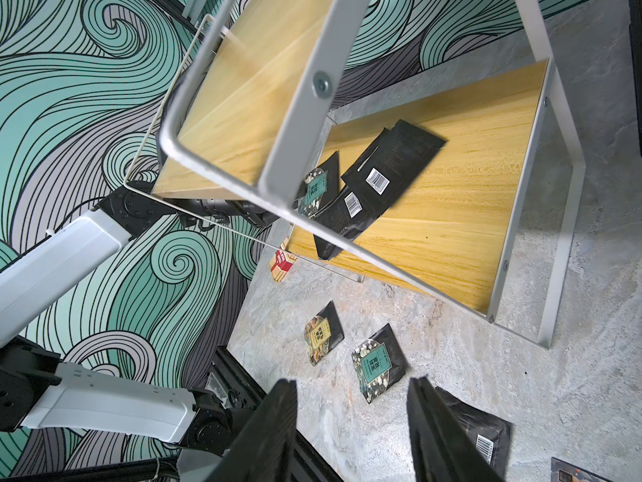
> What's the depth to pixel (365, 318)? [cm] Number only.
44.5
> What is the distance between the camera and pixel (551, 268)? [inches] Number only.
10.8
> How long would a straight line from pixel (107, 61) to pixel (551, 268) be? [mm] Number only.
909
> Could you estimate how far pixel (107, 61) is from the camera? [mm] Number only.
645
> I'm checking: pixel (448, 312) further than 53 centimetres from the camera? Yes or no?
No
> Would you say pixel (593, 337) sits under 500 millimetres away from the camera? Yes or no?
Yes
